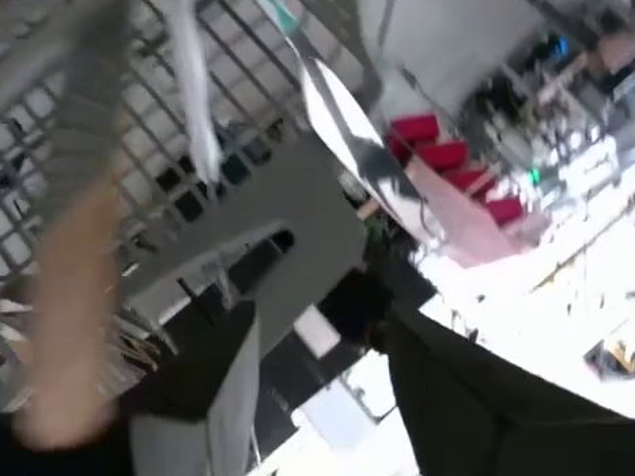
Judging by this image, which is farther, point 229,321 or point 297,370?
point 297,370

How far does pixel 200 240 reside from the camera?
6.13 inches

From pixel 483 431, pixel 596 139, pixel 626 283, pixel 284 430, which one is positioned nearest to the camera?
pixel 483 431

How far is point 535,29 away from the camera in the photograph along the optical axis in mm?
4564

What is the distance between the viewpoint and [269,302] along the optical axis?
155 mm

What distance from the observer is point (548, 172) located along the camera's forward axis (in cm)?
424.0

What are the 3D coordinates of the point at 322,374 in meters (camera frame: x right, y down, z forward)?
(0.024, 0.785, 2.535)

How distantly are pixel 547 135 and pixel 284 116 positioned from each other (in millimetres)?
4769

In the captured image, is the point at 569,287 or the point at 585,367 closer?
the point at 585,367

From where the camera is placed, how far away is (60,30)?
77 mm

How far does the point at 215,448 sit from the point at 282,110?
120 mm

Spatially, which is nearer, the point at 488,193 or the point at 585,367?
the point at 585,367

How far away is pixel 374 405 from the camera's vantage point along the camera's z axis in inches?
121.69

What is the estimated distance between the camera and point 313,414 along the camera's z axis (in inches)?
123.20

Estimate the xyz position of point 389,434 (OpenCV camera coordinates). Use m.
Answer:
(0.488, 1.358, 3.082)

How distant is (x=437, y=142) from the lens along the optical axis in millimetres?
3798

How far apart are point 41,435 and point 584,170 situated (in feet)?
15.752

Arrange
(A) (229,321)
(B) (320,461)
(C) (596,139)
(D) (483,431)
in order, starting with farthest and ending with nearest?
(C) (596,139) → (B) (320,461) → (A) (229,321) → (D) (483,431)

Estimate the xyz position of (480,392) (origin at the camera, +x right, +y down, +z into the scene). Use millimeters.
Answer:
(24, 23, 67)

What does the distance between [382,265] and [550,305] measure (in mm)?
1600

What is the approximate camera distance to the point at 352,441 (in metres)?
3.097

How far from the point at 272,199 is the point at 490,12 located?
4.165 meters

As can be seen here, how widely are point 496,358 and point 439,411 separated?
1.3 cm
